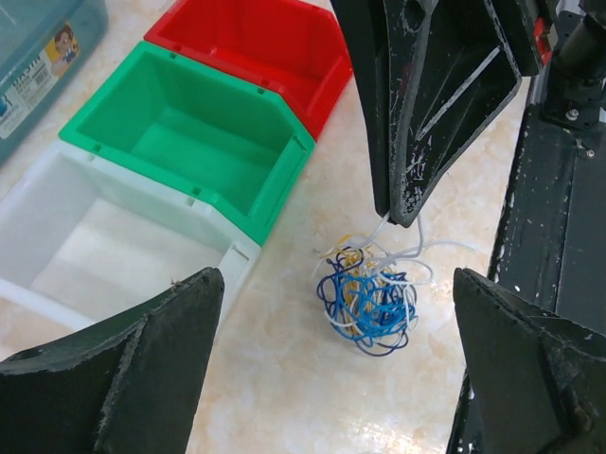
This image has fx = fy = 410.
Where should a robot be, left or right of the green plastic bin at (203, 131), to pull it away from the side edge of the picture it's nearest?
Answer: right
If the green plastic bin at (203, 131) were nudged toward the picture's centre line, which way would it travel, right or left?
Answer: right
